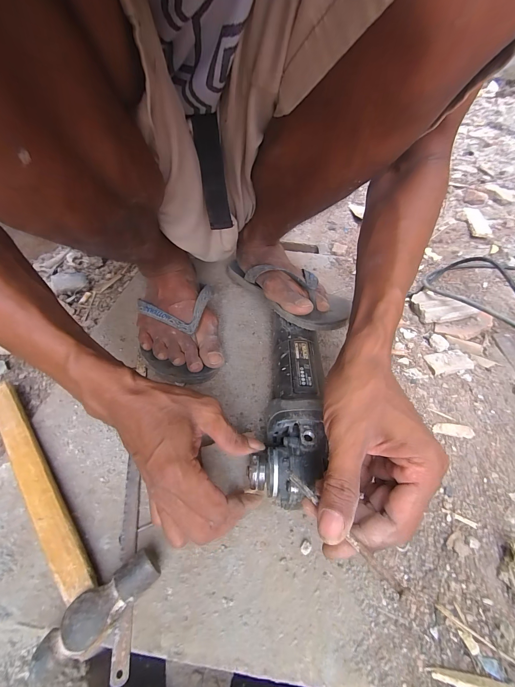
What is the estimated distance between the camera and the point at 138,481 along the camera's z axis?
10.92 inches

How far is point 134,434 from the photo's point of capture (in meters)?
0.213

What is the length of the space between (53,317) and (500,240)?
71.1 centimetres

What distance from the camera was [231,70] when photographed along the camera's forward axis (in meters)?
0.203

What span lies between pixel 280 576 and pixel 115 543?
148 mm

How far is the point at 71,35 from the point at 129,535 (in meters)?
0.332

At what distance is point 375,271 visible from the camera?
253 mm

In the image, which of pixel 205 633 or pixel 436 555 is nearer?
pixel 205 633

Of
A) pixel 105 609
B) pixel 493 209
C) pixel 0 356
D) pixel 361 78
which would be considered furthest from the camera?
pixel 493 209

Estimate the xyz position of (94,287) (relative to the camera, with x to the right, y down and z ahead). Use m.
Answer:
(-0.301, -0.104, 0.511)

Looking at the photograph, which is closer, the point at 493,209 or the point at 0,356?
the point at 0,356

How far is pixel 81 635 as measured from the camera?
19.0cm

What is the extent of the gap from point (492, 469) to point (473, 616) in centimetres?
13.5

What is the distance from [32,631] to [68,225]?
299 mm

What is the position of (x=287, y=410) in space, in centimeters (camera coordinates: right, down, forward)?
(2.8, 6.2, 25.7)

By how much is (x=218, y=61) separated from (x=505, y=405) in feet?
1.467

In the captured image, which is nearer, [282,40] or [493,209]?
[282,40]

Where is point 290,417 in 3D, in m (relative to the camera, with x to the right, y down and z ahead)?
(0.030, 0.067, 0.253)

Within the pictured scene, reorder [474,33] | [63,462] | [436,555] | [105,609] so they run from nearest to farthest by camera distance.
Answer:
[474,33], [105,609], [436,555], [63,462]

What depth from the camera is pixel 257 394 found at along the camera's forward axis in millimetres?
351

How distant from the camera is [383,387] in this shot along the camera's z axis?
18.5cm

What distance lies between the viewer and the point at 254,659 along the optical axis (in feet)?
0.673

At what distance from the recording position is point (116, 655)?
0.202m
